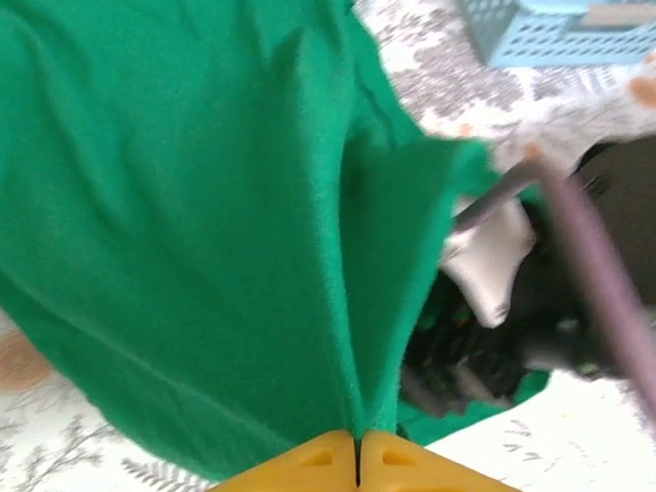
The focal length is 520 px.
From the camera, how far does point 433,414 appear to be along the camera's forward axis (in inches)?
10.96

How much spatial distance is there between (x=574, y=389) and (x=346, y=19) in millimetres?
369

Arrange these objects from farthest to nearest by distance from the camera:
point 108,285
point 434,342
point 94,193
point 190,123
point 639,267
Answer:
point 190,123
point 94,193
point 108,285
point 434,342
point 639,267

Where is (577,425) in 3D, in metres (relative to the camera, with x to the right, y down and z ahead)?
(0.184, 0.132, 0.364)

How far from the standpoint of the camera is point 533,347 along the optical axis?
23.1 centimetres

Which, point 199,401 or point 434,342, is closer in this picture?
point 434,342

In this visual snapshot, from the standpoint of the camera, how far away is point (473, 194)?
0.22m

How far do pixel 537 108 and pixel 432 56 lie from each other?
11.4cm

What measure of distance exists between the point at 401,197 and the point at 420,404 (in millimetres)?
121

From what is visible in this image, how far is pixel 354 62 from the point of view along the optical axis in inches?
17.71

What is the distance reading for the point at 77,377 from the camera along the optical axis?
12.40 inches

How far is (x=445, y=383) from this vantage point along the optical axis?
0.802 feet

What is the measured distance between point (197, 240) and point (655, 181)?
256 millimetres

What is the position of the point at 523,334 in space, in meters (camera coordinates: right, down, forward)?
(0.090, 0.041, 0.232)

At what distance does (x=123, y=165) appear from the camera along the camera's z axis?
0.36 meters

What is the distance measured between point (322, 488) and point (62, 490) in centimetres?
29.7

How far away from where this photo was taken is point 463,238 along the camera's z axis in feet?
0.72

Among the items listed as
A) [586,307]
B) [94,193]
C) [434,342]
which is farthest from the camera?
[94,193]

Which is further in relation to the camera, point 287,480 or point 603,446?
point 603,446

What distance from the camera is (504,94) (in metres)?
0.49

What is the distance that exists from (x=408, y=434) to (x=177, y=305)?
17.1 centimetres

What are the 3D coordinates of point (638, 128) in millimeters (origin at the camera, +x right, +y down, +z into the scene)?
(312, -118, 506)

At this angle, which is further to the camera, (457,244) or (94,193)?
(94,193)
